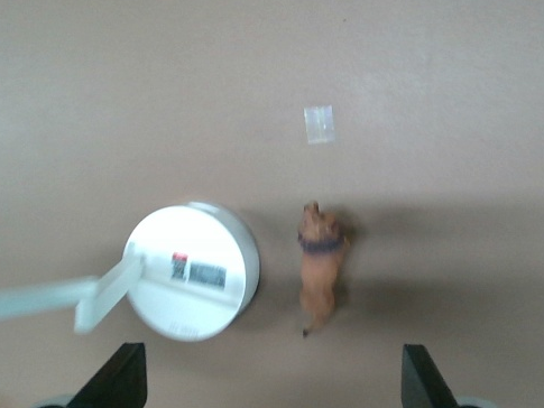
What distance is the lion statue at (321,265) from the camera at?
Roughly 318 mm
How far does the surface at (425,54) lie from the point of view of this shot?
Roughly 326 mm
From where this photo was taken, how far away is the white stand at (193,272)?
Roughly 384 mm
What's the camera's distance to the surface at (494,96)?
Roughly 316 mm
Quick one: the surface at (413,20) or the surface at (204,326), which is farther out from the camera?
The surface at (204,326)
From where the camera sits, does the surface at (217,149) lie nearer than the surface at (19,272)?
Yep
